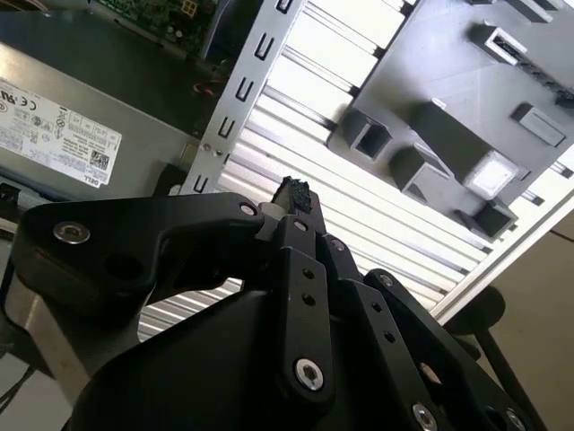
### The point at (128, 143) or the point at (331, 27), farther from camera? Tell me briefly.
The point at (331, 27).

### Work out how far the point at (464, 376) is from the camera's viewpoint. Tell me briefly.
Close to 84 millimeters.

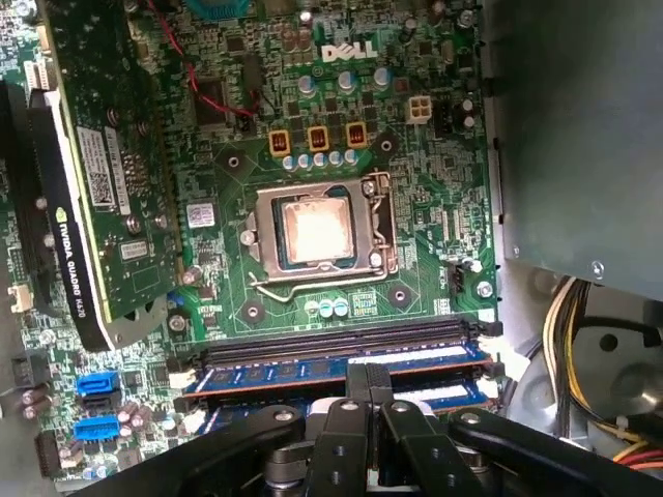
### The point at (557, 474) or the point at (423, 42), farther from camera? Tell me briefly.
The point at (423, 42).

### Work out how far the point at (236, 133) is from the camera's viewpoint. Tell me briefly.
Close to 199 millimeters.

